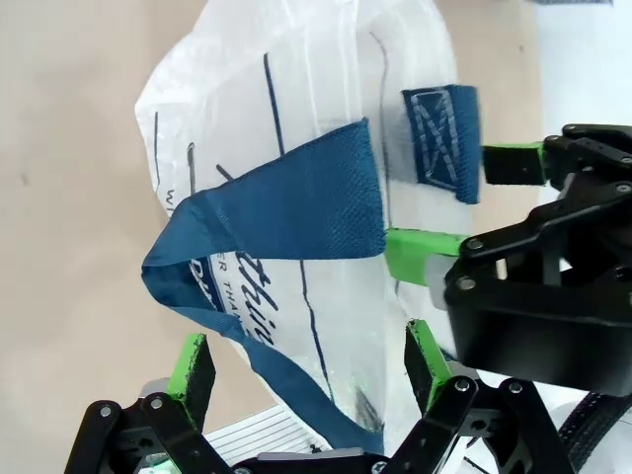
Tell me: pixel (x=128, y=319) or pixel (x=223, y=362), which is nearer the camera?
=> pixel (x=128, y=319)
How far apart, point to point, are pixel (x=107, y=227) and pixel (x=441, y=237)?
=> 32.0 cm
Give the depth of pixel (x=107, y=227) relative to the camera.
=> 31.4 cm
Does pixel (x=138, y=264) lie farther from the camera than pixel (x=441, y=237)? Yes or no?
=> yes
How far is pixel (x=223, y=362) away from pixel (x=138, y=264)?
=> 17.2 cm
Pixel (x=29, y=139) from pixel (x=121, y=197), distance?
=> 11.5 cm
How far is pixel (x=29, y=139) from me, looking through this camera?
=> 24.8 cm
What's the distance to pixel (x=121, y=197) from the camera position?
=> 31.3 cm
